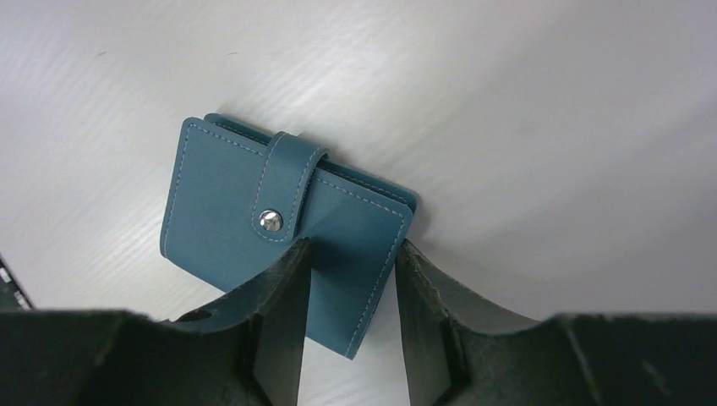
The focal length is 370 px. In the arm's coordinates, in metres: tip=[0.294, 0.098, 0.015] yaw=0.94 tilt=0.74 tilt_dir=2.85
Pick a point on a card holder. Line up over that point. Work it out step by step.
Card holder: pixel (262, 194)
Going straight down, the gripper lands at: (352, 245)
Offset right in the picture ≈ -0.036 m
Offset up in the picture ≈ 0.021 m
Picture right, in the arm's axes = (cos(yaw), sin(yaw)) = (cos(0.94), sin(0.94)) = (0.590, 0.808)
Picture up, in the arm's axes = (-sin(yaw), cos(yaw)) = (-0.808, 0.590)
Move = offset right * picture right + offset up * picture up = -0.036 * (0.590, 0.808) + 0.021 * (-0.808, 0.590) = (-0.038, -0.017) m
New position = tip + move = (0.294, 0.098) + (-0.038, -0.017) = (0.256, 0.081) m
Distance to move = sqrt((-0.038)^2 + (-0.017)^2) = 0.042 m
Lined up before moving (within 0.02 m)? 0.042 >= 0.02, so no
